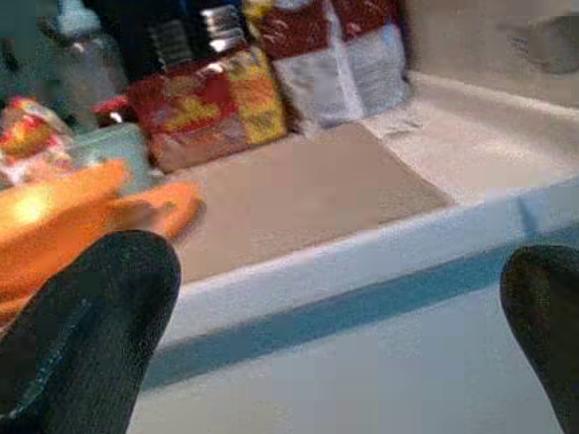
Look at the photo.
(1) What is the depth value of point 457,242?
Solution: 30 cm.
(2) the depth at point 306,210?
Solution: 39 cm.
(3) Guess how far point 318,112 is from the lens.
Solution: 60 cm.
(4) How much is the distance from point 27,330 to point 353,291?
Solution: 25 cm.
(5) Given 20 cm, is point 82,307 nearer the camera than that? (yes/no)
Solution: Yes.
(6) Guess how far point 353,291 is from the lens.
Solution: 30 cm.
